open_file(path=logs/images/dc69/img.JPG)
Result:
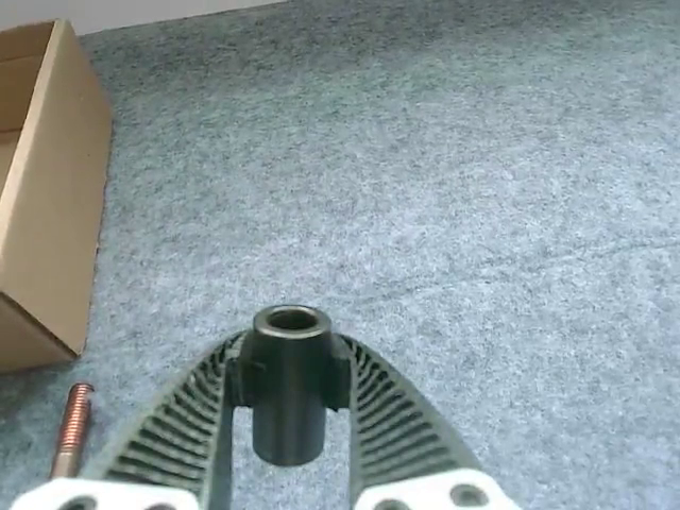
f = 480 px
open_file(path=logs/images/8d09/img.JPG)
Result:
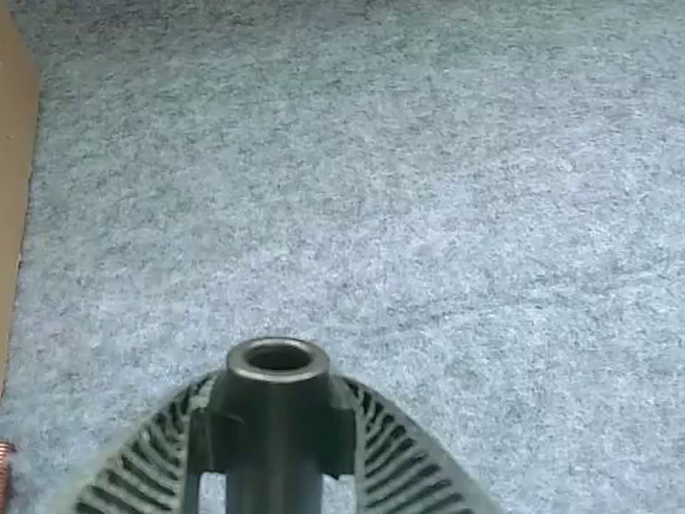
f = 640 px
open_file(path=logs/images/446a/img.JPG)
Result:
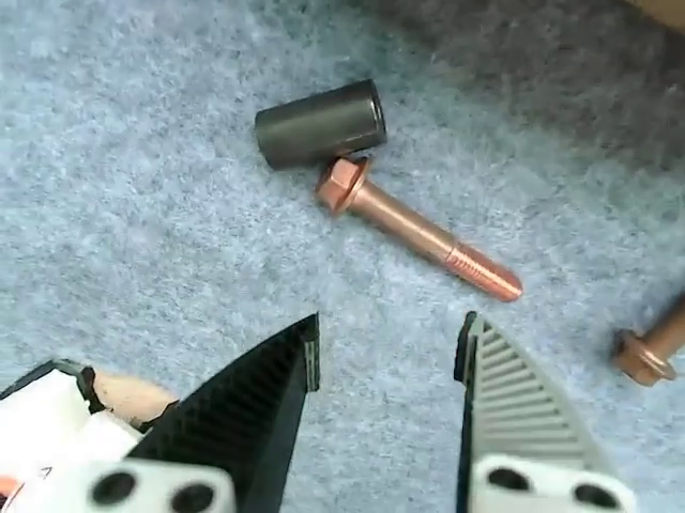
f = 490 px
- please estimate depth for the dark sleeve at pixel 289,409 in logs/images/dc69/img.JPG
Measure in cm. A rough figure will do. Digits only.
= 11
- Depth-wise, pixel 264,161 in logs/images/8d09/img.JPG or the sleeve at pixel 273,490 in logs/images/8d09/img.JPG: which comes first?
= sleeve at pixel 273,490 in logs/images/8d09/img.JPG
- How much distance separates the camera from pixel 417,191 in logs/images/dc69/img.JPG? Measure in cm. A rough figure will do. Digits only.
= 27
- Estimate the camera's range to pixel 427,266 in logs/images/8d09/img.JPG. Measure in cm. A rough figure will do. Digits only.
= 24
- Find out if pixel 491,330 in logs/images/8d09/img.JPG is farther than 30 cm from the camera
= no
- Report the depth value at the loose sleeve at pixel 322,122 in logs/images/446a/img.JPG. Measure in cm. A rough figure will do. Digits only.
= 13
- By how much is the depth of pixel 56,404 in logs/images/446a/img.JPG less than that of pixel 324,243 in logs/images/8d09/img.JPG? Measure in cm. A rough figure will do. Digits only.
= 7
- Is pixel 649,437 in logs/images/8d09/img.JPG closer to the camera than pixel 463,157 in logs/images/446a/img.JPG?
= no
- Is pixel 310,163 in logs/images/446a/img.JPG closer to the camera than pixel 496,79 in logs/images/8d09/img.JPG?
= yes
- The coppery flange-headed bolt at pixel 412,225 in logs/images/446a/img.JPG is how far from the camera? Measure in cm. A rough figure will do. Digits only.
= 15
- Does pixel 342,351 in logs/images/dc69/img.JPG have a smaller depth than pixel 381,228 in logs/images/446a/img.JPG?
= yes
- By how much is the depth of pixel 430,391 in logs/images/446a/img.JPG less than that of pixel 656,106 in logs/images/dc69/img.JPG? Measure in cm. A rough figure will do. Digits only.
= 10
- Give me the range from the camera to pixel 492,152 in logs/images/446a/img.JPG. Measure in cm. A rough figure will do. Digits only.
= 14
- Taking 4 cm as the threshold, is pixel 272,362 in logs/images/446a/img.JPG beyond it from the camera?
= yes
